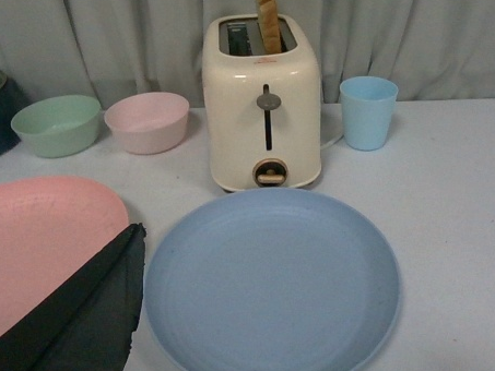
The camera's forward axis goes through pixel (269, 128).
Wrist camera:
1. In m, what is the displacement from the camera's optical center to the blue cup? Use the axes x forward, y left, z up.
[0.560, -0.132, 0.029]
2. I need the 3D location of the cream toaster in the camera's coordinate frame (x forward, y left, z up). What is it in m?
[0.426, 0.006, 0.029]
